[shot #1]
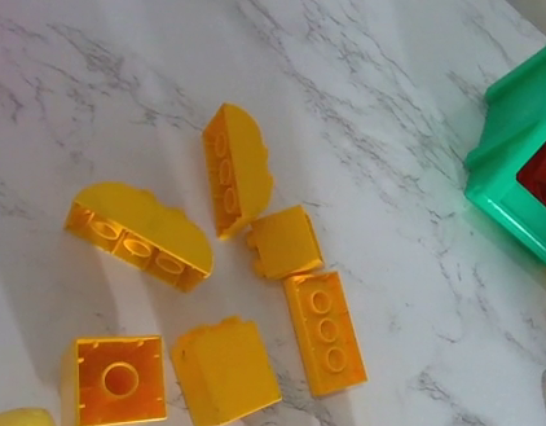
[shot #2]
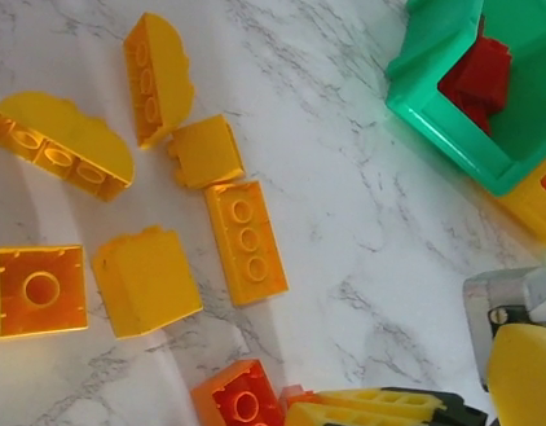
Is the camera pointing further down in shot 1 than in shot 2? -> no
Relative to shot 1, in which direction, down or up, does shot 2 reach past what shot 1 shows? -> down
